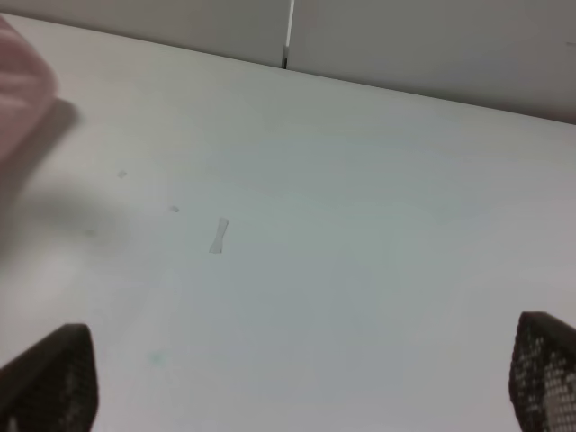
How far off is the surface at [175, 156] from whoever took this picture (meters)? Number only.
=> 0.544
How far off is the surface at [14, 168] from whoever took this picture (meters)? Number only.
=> 0.503
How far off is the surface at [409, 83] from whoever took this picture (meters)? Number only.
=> 0.694
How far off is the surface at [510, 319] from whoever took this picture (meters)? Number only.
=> 0.464
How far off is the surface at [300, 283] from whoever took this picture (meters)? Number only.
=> 0.461
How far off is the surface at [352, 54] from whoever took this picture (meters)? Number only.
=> 0.673
